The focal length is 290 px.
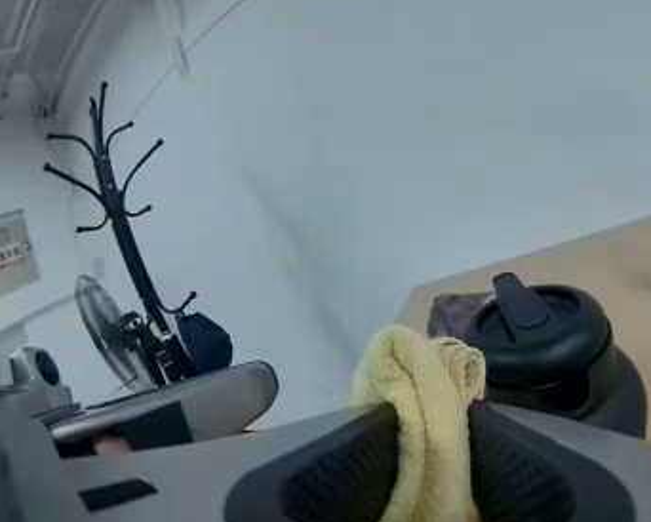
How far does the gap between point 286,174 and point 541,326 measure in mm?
1187

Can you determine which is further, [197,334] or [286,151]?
[286,151]

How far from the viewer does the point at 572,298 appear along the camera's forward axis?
0.427 feet

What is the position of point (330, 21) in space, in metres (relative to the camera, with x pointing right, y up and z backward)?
(-0.047, 0.895, -0.945)

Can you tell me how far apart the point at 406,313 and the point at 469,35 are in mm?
936

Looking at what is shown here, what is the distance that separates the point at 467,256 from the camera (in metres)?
0.93

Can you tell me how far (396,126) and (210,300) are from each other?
1.37 metres

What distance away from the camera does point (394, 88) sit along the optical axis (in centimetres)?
89.5

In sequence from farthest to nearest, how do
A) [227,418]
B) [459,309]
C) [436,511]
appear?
[459,309] → [227,418] → [436,511]

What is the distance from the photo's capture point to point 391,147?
0.96 metres

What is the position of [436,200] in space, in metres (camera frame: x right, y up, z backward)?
(0.372, 0.210, -0.930)

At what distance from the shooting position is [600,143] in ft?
1.92

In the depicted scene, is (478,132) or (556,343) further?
(478,132)

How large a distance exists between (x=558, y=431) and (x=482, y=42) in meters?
1.07

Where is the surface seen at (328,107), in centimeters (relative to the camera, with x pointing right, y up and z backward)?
(-1.6, 56.9, -103.9)

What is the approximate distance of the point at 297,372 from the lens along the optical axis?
5.149ft

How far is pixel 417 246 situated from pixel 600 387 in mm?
950

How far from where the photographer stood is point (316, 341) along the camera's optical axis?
1423 millimetres

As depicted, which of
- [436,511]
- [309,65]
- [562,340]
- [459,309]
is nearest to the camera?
[436,511]

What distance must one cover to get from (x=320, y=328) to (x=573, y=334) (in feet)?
4.31

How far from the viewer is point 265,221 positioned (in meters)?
1.33

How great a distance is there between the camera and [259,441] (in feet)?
0.26
